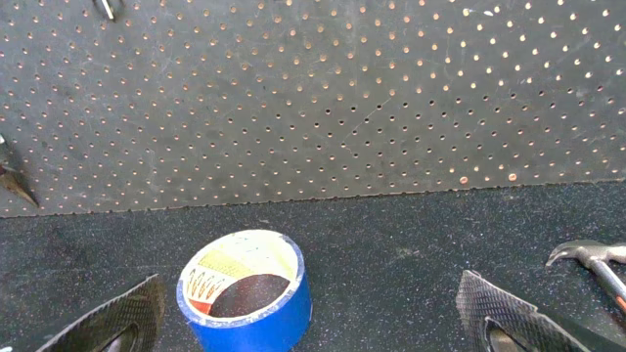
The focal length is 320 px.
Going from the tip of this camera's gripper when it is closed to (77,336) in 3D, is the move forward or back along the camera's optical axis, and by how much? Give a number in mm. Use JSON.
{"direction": "back", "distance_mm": 36}

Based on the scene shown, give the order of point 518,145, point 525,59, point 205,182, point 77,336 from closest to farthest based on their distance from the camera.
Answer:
point 77,336
point 525,59
point 518,145
point 205,182

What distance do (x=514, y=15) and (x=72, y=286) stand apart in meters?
0.471

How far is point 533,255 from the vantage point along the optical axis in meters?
0.270

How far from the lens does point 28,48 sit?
0.316 meters

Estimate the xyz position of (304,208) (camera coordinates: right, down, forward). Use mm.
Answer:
(-7, 33, 362)

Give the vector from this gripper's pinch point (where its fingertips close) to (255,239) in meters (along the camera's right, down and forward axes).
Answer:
(-0.046, 0.018, 0.162)

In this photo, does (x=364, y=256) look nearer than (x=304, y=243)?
Yes

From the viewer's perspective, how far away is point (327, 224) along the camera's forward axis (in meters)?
0.335

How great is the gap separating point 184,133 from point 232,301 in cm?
18.6

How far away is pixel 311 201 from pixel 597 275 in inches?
10.11

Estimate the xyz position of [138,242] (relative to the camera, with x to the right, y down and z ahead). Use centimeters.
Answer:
(-18.9, 7.0, 34.8)

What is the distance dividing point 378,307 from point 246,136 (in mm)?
211

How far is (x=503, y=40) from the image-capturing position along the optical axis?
28.0cm

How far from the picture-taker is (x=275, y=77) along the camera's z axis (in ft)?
1.020

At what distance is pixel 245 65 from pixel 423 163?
208 mm

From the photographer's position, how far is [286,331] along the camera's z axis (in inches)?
8.58

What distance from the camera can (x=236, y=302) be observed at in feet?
0.878

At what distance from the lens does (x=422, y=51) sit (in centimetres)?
28.9

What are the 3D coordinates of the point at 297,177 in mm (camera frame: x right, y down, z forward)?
(-15, -2, 361)

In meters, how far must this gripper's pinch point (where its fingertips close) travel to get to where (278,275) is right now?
0.193

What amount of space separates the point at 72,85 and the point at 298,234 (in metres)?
0.281

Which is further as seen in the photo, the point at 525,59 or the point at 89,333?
the point at 525,59

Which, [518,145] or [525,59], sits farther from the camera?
[518,145]

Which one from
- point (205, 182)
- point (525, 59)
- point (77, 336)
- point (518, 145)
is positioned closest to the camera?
point (77, 336)

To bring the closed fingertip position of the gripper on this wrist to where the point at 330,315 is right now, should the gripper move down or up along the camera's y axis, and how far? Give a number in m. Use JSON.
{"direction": "down", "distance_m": 0.075}

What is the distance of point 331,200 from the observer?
368 millimetres
